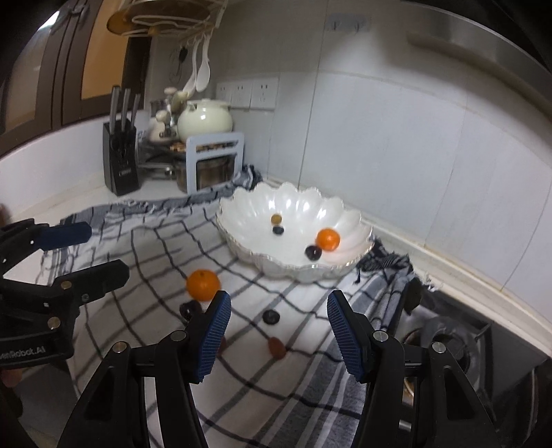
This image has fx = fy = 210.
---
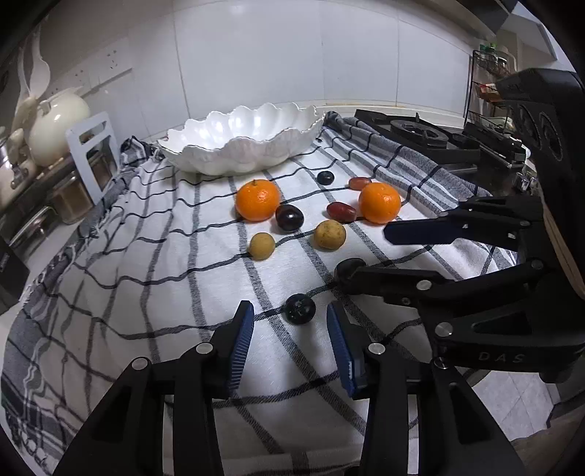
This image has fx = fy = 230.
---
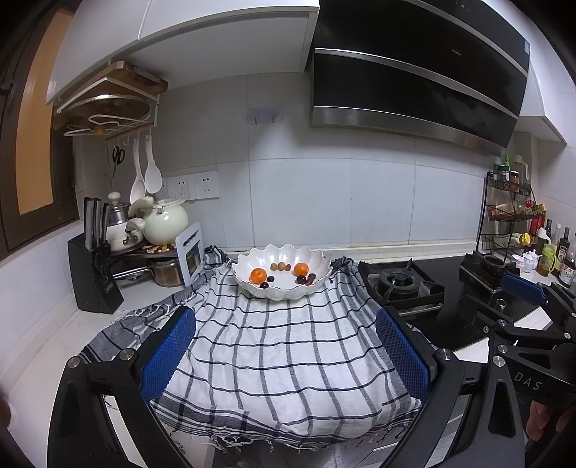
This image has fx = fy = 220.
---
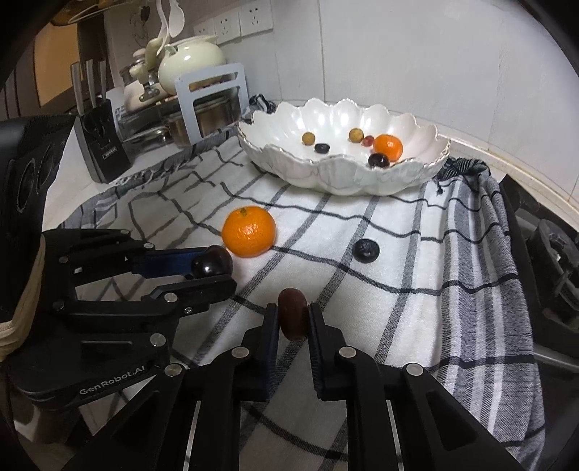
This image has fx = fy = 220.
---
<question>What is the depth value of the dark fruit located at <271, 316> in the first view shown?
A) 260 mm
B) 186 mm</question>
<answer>A</answer>
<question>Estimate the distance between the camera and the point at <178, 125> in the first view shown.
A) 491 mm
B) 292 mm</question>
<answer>A</answer>
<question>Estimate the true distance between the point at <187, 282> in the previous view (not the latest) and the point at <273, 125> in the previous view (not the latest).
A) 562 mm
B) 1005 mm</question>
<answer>A</answer>
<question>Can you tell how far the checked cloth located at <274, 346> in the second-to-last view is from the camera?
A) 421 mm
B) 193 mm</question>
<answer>A</answer>
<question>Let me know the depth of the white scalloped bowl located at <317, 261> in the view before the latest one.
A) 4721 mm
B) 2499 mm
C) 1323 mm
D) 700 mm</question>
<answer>D</answer>
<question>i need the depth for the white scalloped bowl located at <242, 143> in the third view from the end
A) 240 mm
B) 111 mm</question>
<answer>A</answer>
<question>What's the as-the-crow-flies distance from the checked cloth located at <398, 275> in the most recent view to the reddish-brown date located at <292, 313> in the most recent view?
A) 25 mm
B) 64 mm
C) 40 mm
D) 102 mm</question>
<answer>D</answer>
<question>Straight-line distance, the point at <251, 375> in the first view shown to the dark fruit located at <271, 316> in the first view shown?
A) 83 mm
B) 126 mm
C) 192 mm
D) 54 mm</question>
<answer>A</answer>
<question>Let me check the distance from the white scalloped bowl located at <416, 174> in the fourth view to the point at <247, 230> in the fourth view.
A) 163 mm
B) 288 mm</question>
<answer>A</answer>
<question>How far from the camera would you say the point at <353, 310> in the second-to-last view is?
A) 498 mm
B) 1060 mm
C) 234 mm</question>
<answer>A</answer>
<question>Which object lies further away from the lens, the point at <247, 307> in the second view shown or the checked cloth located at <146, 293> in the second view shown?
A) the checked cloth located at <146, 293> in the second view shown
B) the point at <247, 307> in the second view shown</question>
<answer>A</answer>
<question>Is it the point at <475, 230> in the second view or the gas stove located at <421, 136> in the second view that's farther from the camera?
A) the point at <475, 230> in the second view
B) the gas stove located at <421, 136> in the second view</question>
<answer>B</answer>
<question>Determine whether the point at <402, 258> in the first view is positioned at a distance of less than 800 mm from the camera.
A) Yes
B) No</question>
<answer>A</answer>
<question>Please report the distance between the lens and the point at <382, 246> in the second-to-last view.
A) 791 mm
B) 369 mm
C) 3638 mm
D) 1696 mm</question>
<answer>A</answer>
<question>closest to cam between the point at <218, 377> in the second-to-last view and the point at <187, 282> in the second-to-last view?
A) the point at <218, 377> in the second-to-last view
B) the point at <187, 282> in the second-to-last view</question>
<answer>A</answer>
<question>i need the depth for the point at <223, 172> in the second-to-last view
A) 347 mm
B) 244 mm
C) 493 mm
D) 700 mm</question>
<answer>D</answer>
